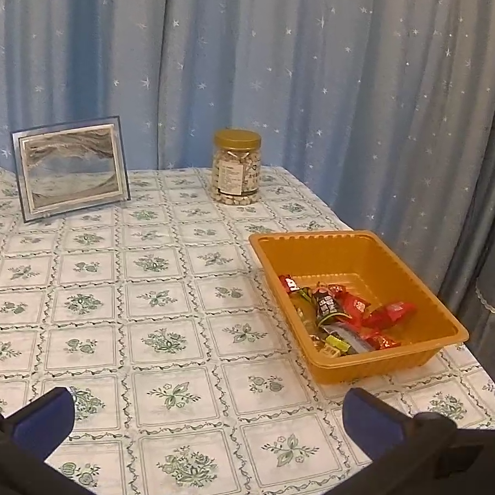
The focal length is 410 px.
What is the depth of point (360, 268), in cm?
63.6
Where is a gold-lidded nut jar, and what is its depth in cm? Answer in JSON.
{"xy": [236, 155], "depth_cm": 78.3}
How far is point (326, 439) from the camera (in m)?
0.39
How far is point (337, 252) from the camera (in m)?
0.62
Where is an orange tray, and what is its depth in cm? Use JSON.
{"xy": [355, 260], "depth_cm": 63.6}
